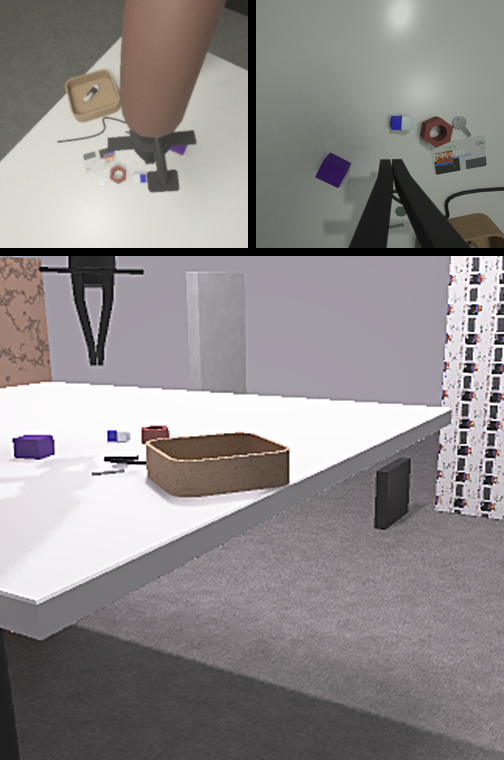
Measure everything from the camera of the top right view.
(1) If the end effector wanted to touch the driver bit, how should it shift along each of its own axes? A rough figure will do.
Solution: Right by 0.02 meters, then down by 0.18 meters, then forward by 0.10 meters.
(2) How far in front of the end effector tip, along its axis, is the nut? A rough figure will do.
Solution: 0.10 meters.
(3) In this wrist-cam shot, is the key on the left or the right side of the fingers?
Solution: Right.
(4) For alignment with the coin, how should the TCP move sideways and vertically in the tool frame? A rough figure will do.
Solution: Right by 0.03 meters, then down by 0.15 meters.
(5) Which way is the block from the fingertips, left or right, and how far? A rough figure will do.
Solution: Left by 0.08 meters.
